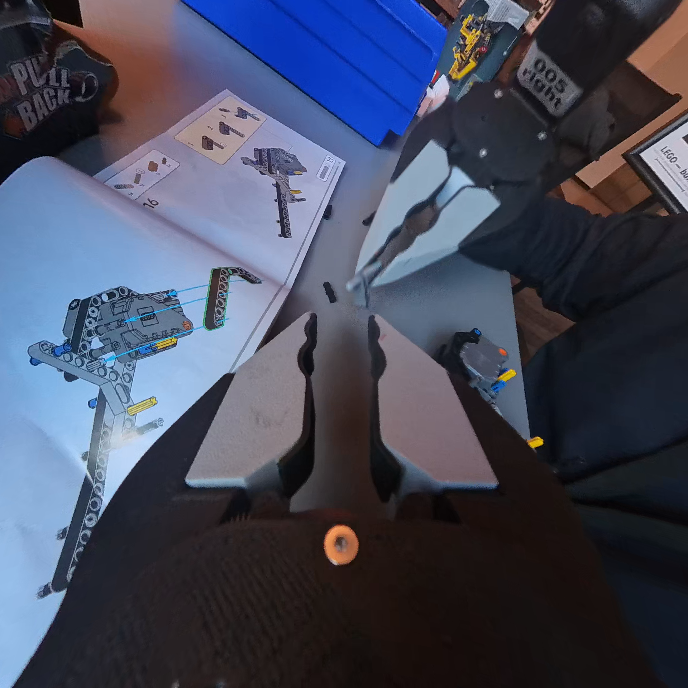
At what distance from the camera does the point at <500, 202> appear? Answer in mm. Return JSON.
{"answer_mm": 192}
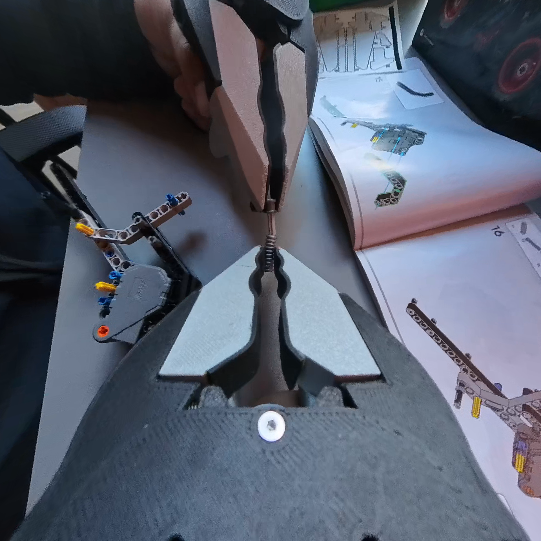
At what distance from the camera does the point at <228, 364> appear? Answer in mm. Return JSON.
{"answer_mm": 67}
